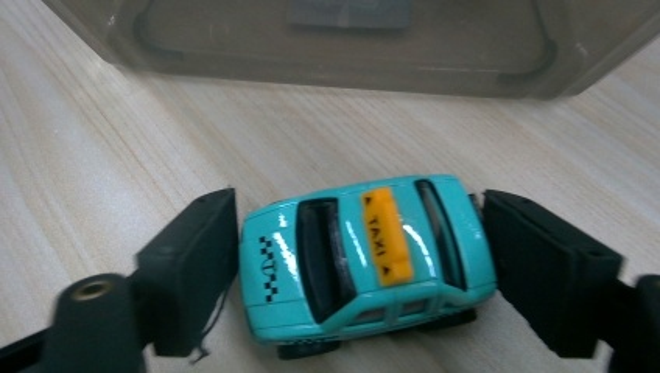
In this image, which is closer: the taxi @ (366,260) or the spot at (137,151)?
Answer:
The taxi @ (366,260)
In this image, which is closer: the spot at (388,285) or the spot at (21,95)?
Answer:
The spot at (388,285)
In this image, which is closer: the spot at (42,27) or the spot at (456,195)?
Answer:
The spot at (456,195)
